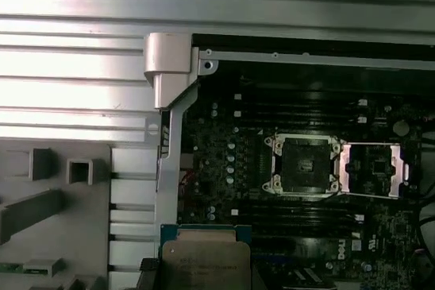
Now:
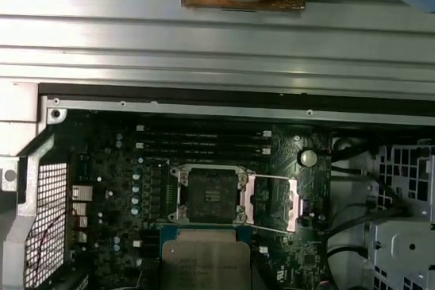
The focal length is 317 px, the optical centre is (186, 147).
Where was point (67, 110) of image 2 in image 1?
[219, 61]
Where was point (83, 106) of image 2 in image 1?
[235, 58]
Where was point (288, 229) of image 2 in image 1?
[390, 194]
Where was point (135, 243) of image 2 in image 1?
[233, 211]
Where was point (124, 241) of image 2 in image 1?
[217, 211]
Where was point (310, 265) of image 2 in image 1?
[402, 235]
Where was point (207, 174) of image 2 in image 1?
[300, 143]
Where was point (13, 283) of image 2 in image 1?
hidden
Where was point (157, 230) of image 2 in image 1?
[251, 199]
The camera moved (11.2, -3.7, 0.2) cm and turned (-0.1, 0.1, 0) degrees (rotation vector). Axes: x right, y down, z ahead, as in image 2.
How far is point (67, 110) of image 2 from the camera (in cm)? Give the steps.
In image 1: (219, 61)
Lens distortion: small
Corrected for the turn = (219, 61) rotated by (0.1, -0.1, 0) degrees = (218, 60)
Shift in x = 218 − 67 = 151 px
Pixels from centre = 218 − 186 = 32 px
Depth = (focal length × move right − pixels from centre × move ahead) ÷ shift = (317 × 11.2 − 32 × 0.2) ÷ 151 = (3550.4 − 6.4) ÷ 151 = 3544 ÷ 151 = 23.5 cm
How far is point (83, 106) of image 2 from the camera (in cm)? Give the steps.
In image 1: (235, 58)
Lens distortion: small
Corrected for the turn = (235, 58) rotated by (0.1, -0.1, 0) degrees = (234, 57)
Shift in x = 234 − 83 = 151 px
Pixels from centre = 234 − 186 = 48 px
Depth = (focal length × move right − pixels from centre × move ahead) ÷ shift = (317 × 11.2 − 48 × 0.2) ÷ 151 = (3550.4 − 9.6) ÷ 151 = 3540.8 ÷ 151 = 23.4 cm
